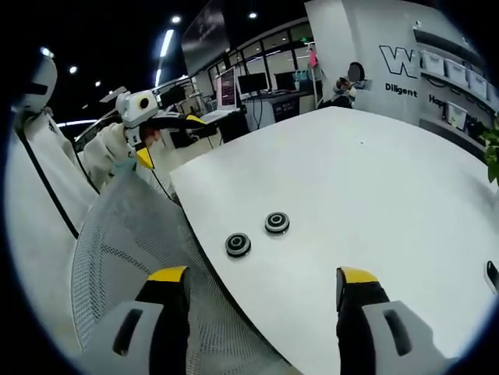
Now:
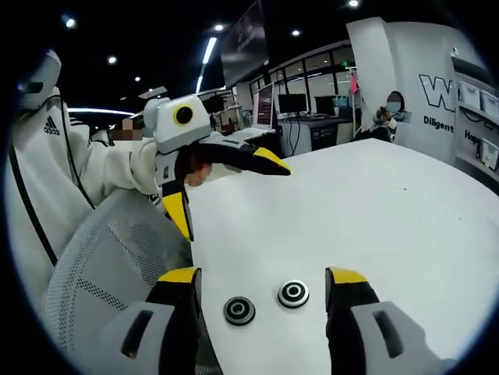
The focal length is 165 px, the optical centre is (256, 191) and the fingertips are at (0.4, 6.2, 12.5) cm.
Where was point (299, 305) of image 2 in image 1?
[282, 229]
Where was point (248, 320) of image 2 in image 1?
[246, 250]
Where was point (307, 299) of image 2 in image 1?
[288, 225]
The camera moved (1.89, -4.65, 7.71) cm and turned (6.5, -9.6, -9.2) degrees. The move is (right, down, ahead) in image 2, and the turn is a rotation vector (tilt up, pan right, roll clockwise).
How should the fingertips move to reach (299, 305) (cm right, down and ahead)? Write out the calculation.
In image 1: (282, 229)
Lens distortion: too large to triangulate
Depth ~ 17.3 cm
Right of the camera ~ 5.6 cm
Down from the camera ~ 14.7 cm
Offset = (right, down, depth) - fingertips = (5.6, 14.7, 17.3) - (0.4, 6.2, 12.5) = (5.2, 8.5, 4.8) cm
Between the fingers? no
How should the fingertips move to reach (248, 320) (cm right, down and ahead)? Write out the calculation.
In image 1: (246, 250)
Lens distortion: too large to triangulate
Depth ~ 16.6 cm
Right of the camera ~ -1.0 cm
Down from the camera ~ 16.5 cm
Offset = (right, down, depth) - fingertips = (-1.0, 16.5, 16.6) - (0.4, 6.2, 12.5) = (-1.4, 10.3, 4.1) cm
Between the fingers? no
